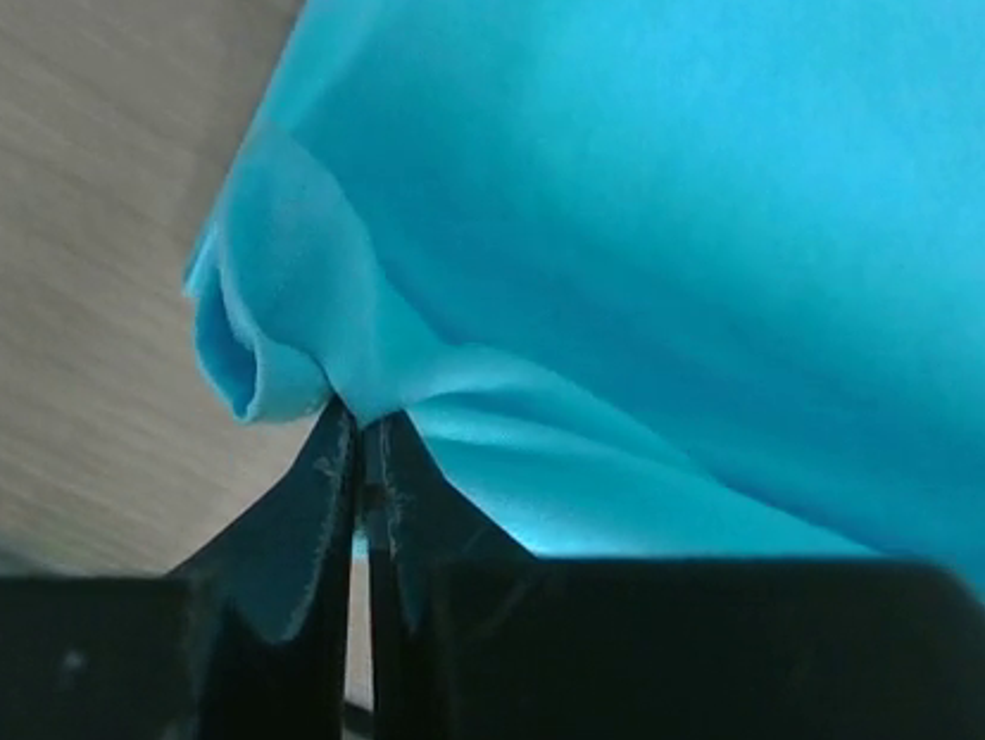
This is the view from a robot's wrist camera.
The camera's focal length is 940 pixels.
<question>Lateral shift needed to align the end effector with the turquoise cloth at (695, 153)?</question>
<answer>76 mm right</answer>
<question>What is the depth value of the turquoise cloth at (695, 153)?</question>
<answer>218 mm</answer>
